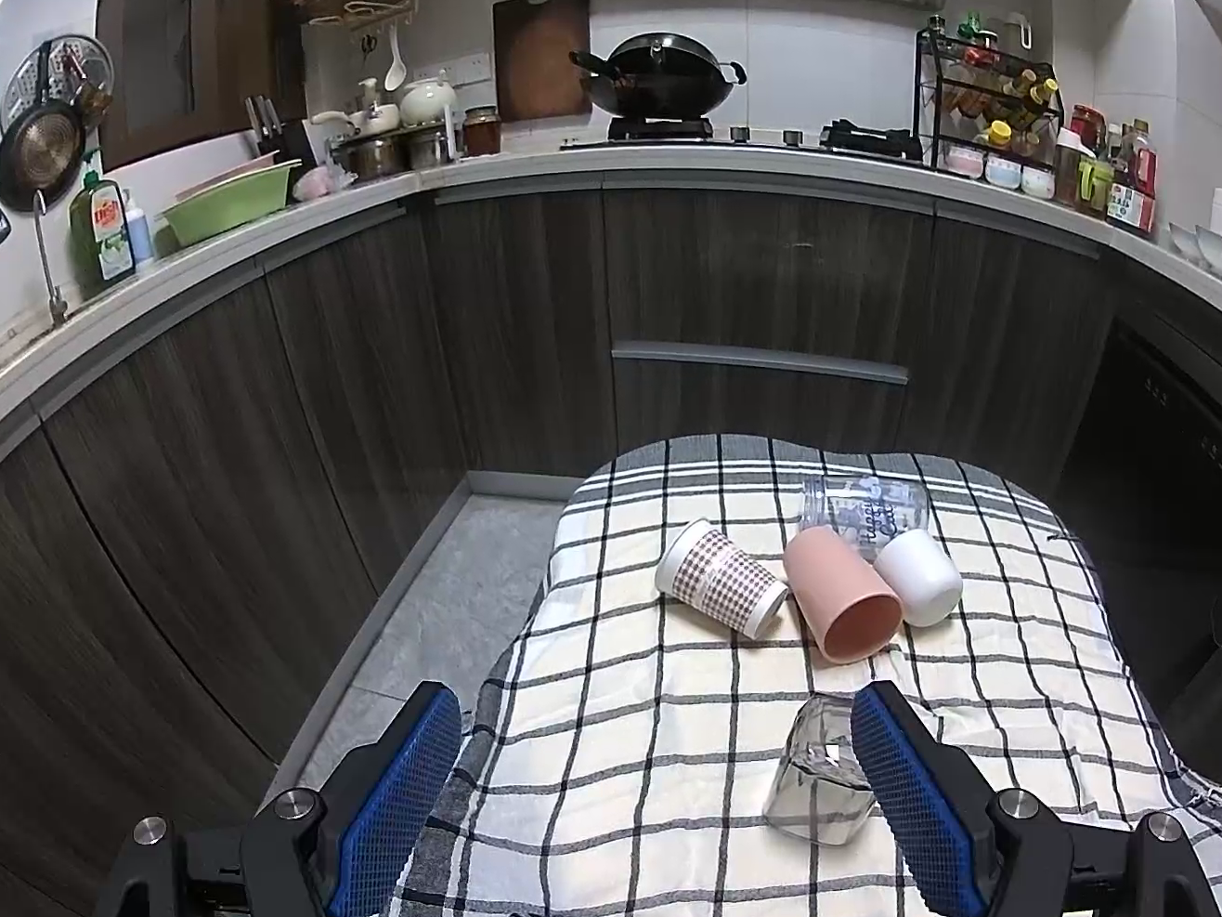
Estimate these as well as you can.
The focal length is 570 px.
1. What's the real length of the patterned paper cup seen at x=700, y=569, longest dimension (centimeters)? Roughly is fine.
10
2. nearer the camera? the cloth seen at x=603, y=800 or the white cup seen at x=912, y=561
cloth
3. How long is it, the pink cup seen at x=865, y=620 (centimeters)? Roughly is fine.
12
